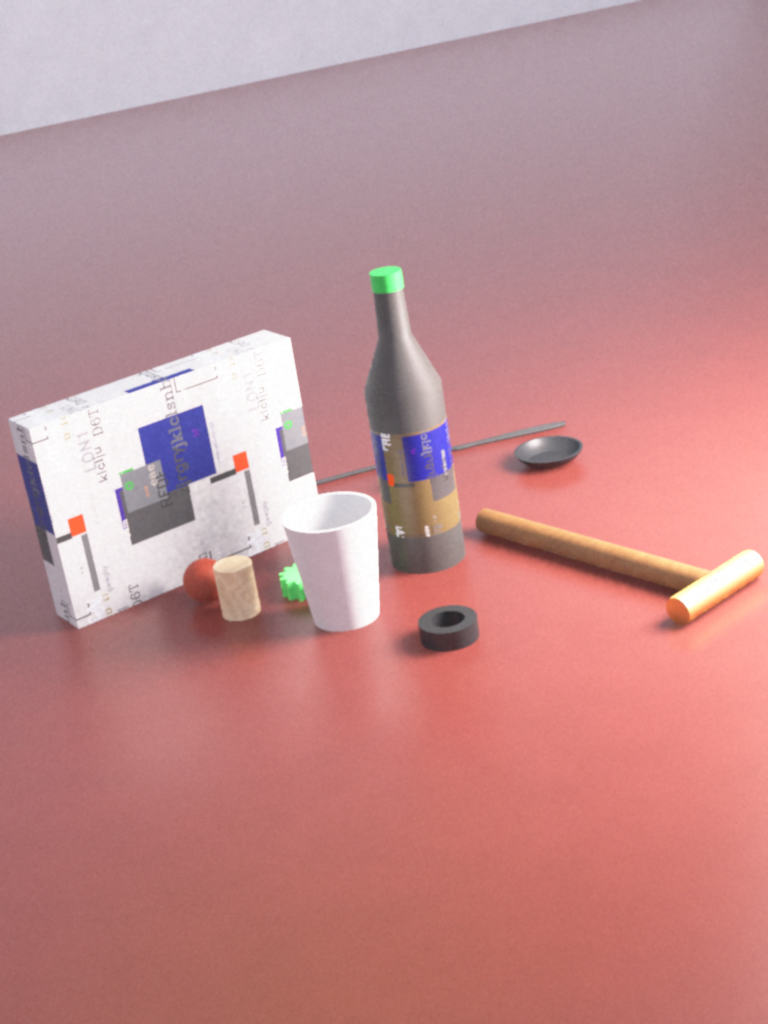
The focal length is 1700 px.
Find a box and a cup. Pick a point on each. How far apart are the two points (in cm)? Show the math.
Box: pixel (164, 473), depth ≈ 170.0 cm
Cup: pixel (336, 557), depth ≈ 155.7 cm
Offset in the image plane ≈ 19.4 cm
Depth offset = 170.0 − 155.7 = 14.3 cm
Total distance = √(offset in the image plane² + depth offset²) = √(19.4² + 14.3²) = 24.1 cm
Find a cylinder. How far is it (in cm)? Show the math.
Position in the image: (236, 588)
Opposite edges: (230, 556), (243, 620)
Size in pixels = √((243 − 230)² + (620 − 556)²) = 65 px
Real size ≈ 6.3 cm
Depth = focal length × real size / size in pixels = 1700 × 6.3 / 65 = 164.8 cm
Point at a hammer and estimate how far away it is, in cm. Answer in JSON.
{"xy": [633, 563], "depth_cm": 159.5}
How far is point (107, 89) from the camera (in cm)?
456.5
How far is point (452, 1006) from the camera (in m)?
1.09
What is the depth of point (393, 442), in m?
1.63
